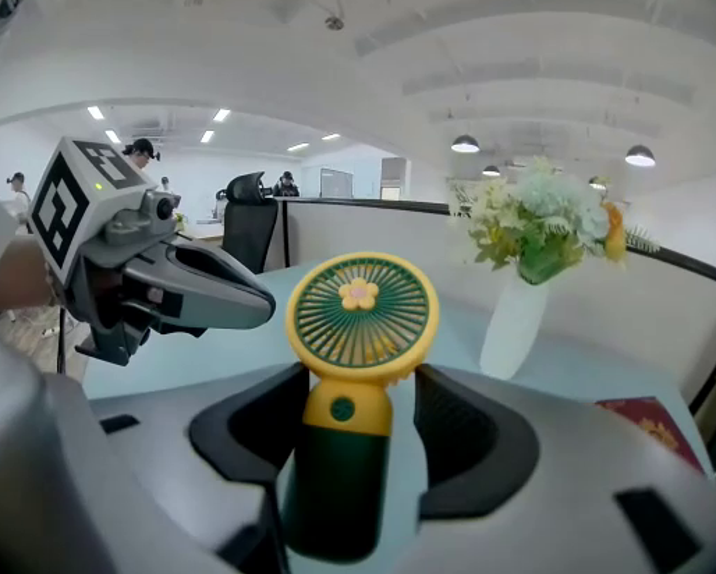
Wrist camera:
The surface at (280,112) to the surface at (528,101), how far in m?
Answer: 4.49 meters.
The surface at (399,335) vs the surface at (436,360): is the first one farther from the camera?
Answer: No.
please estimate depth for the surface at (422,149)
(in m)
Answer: 4.56 meters.
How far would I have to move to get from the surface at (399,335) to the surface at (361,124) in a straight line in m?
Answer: 4.31 meters.
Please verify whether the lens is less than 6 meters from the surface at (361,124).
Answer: Yes.
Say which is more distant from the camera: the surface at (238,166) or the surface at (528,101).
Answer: The surface at (238,166).
